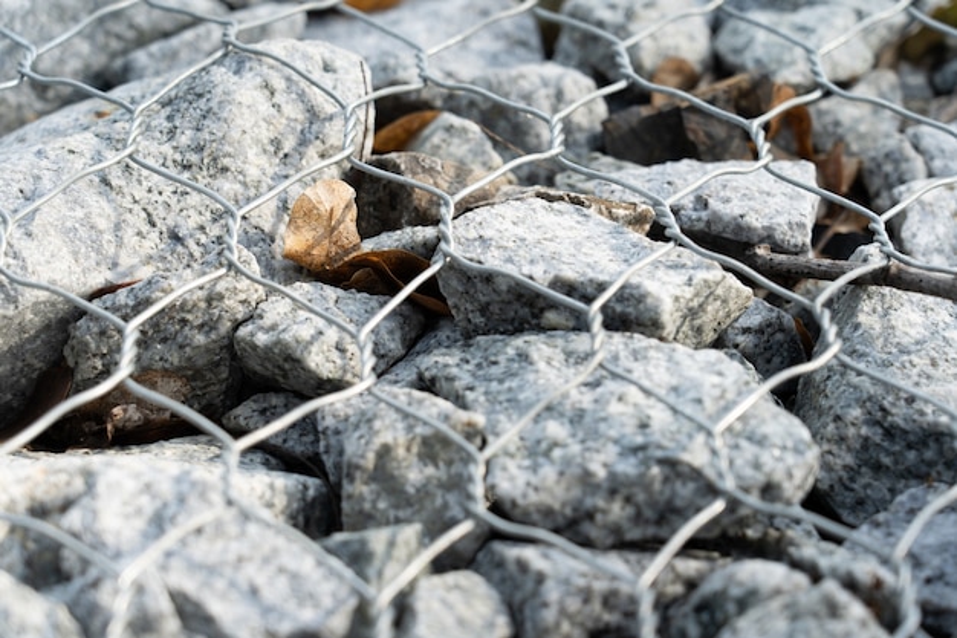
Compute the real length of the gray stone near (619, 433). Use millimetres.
114 millimetres
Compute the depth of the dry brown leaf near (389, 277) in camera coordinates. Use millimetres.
624 millimetres
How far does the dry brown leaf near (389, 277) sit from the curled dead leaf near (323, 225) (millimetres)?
30 millimetres
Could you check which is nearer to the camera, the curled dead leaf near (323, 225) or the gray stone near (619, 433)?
the gray stone
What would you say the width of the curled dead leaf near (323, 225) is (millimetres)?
25 millimetres
